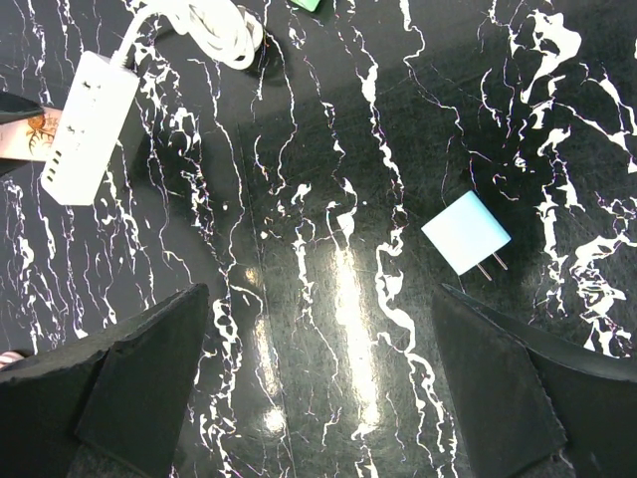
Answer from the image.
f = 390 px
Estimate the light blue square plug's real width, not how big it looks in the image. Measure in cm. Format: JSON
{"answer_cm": 4.1}

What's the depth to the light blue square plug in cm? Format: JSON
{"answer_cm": 25.8}

